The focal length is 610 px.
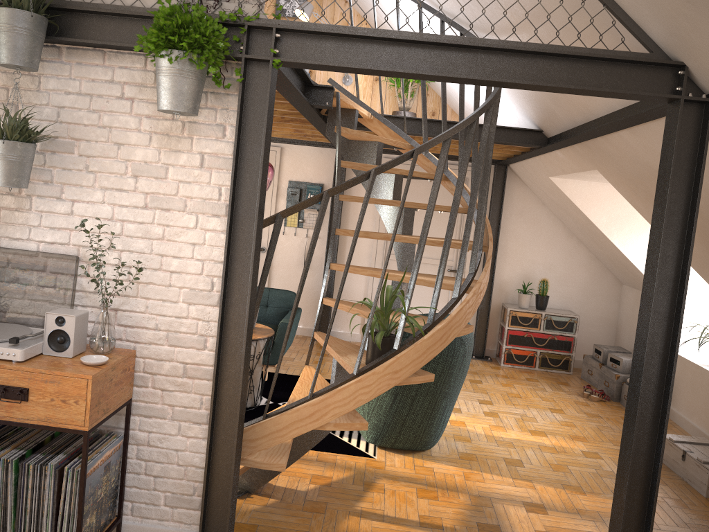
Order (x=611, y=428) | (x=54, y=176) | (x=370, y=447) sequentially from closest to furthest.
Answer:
1. (x=54, y=176)
2. (x=370, y=447)
3. (x=611, y=428)

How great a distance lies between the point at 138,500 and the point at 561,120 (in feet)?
12.0

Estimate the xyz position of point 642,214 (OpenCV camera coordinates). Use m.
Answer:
(2.20, -0.19, 4.69)

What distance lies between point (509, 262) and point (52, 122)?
5738 millimetres

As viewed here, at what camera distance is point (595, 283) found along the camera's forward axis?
7.44m

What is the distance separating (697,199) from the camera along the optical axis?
2.64 metres

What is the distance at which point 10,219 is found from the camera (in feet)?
9.60

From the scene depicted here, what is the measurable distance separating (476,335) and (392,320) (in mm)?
4168

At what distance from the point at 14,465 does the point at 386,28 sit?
5.67m

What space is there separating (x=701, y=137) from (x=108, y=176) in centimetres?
268

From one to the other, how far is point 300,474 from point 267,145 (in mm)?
2216

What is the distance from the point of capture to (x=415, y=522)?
346 centimetres

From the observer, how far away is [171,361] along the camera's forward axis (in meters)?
2.92

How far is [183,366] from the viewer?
292 cm

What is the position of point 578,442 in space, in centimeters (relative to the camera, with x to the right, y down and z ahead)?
(182, 165, 499)

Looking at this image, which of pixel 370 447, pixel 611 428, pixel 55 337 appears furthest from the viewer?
pixel 611 428

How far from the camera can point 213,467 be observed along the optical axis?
290 cm

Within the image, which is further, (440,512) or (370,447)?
(370,447)

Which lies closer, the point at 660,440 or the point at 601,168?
the point at 660,440

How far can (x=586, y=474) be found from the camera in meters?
4.36

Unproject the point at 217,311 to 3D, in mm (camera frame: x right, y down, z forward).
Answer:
(-645, 337, 2894)

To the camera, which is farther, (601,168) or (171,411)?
(601,168)

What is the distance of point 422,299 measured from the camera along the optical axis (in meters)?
7.57
